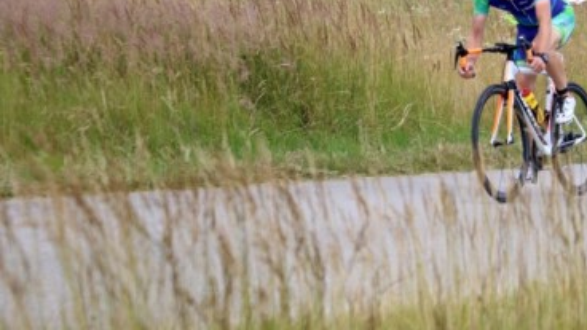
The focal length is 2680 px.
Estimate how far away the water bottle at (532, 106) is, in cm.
1946.9
